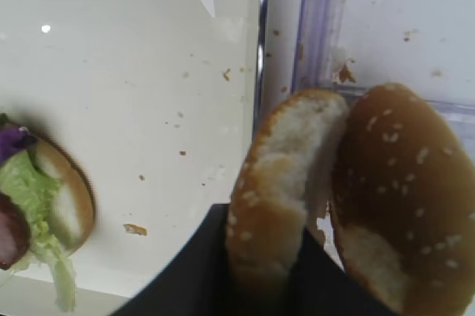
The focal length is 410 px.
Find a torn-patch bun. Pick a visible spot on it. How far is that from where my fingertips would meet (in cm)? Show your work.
Where the fingertips would meet: pixel (253, 236), depth ≈ 11.9 cm
Torn-patch bun: pixel (283, 180), depth ≈ 8.3 cm
Forward = object depth − fingertip depth = 8.3 − 11.9 = -3.6 cm
Right of the fingertips ≈ 0.6 cm
Down from the fingertips ≈ -2.1 cm
Straight-line distance = √(forward² + right² + down²) = √((-3.6)² + 0.6² + (-2.1)²) = 4.2 cm
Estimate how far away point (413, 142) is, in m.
0.106
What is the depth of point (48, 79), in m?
0.197
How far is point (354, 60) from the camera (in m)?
0.169
